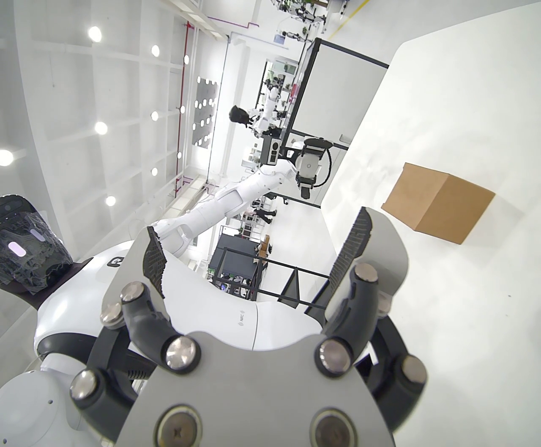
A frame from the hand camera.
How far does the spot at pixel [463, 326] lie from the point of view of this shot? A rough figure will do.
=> 23 cm
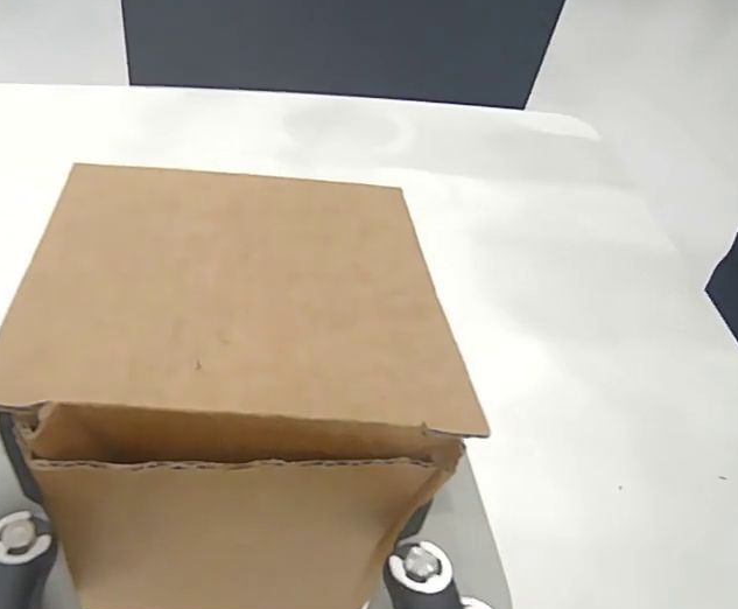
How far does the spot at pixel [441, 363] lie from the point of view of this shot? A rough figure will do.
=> 10 cm
